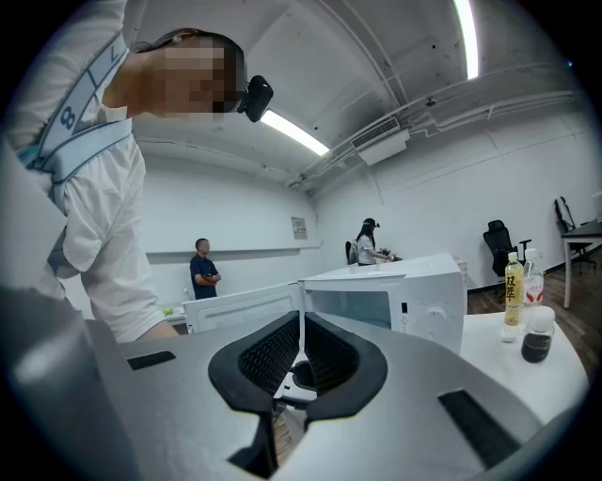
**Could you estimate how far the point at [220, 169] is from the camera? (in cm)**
224.8cm

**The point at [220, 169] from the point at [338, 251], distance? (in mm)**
3010mm

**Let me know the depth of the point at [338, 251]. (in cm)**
329.5cm

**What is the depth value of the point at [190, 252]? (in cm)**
176.7cm

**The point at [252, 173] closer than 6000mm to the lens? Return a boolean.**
True

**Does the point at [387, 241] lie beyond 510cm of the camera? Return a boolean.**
False

